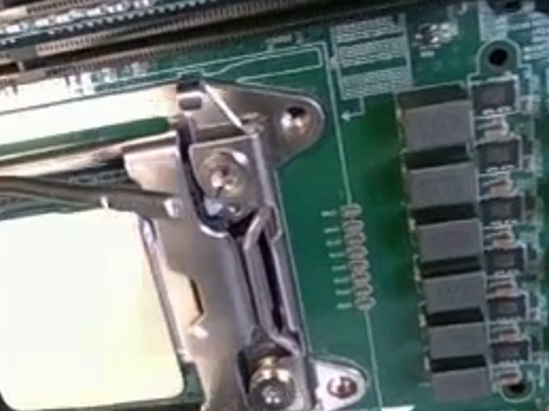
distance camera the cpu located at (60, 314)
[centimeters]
About 15.0 centimeters

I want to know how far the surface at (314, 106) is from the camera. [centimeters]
About 13.6 centimeters

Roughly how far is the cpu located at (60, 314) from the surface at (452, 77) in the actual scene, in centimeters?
About 7.9 centimeters

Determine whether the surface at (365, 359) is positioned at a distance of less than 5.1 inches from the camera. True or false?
False

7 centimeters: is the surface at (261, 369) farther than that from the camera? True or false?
True

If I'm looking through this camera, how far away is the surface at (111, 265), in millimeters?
About 145 millimeters

